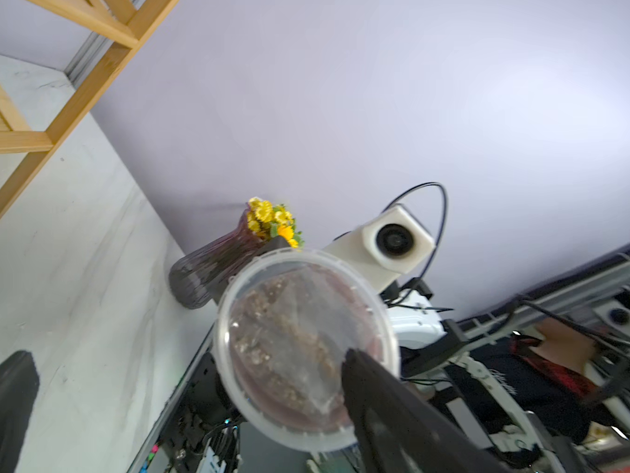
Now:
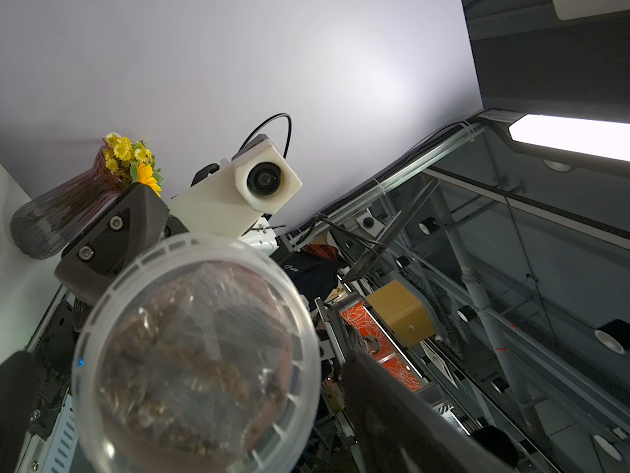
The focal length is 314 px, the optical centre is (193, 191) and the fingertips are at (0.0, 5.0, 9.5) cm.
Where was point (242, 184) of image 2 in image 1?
[369, 243]
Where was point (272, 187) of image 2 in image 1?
[403, 248]
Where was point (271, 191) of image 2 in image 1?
[402, 252]
